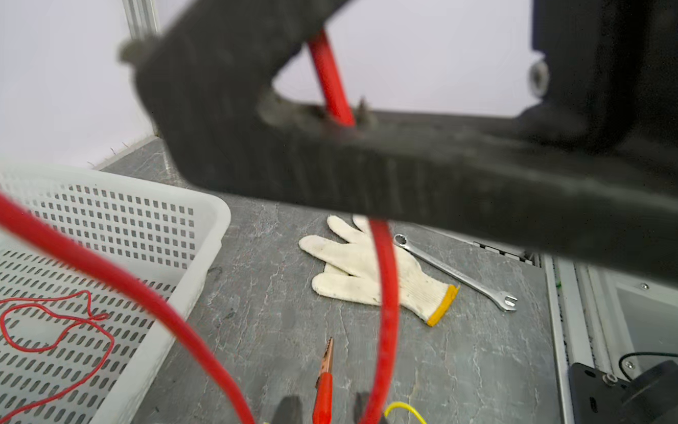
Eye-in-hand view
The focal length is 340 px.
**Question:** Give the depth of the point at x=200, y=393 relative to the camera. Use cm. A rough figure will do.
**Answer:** Somewhere near 32 cm.

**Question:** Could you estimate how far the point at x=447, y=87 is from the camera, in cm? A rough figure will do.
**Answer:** Its depth is about 50 cm.

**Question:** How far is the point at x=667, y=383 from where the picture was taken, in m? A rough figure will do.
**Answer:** Somewhere near 0.25 m.

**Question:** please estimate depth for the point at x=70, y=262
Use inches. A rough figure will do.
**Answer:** That's 2 in.

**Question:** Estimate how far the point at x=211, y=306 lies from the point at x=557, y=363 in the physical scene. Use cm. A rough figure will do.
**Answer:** Best guess: 39 cm.

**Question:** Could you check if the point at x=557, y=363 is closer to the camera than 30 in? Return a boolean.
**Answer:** True

